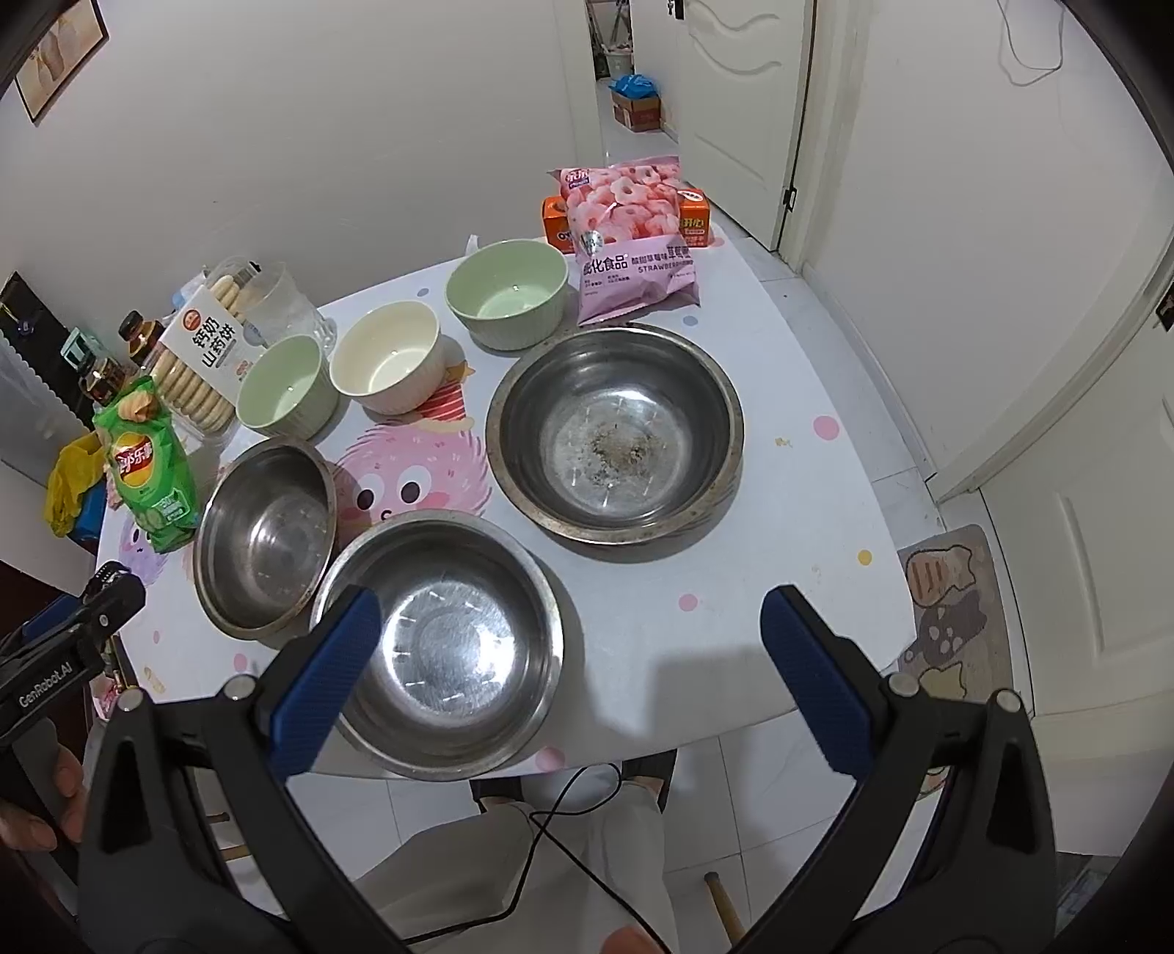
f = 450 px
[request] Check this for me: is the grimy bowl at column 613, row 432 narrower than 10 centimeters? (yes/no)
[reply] no
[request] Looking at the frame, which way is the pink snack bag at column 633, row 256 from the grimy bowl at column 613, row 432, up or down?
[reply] up
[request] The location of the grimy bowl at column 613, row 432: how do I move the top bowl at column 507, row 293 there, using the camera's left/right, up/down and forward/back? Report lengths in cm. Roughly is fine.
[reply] right: 10 centimeters, down: 16 centimeters, back: 9 centimeters
